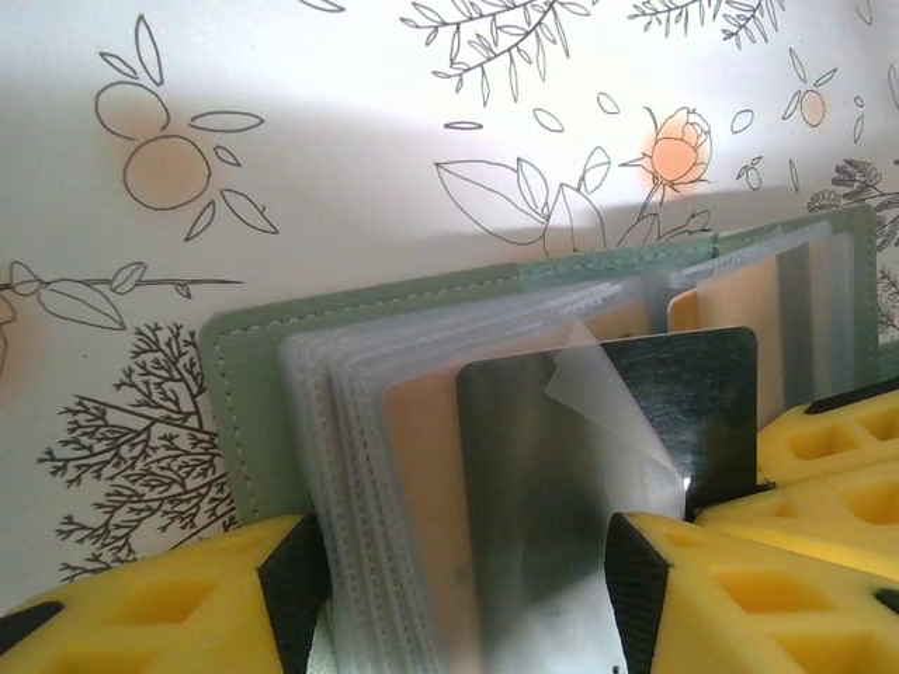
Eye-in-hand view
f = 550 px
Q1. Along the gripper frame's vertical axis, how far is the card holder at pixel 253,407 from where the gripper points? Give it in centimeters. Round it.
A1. 2 cm up

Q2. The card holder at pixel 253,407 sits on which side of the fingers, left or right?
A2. Left

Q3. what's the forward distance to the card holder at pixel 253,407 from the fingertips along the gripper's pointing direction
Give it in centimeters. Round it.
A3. 1 cm

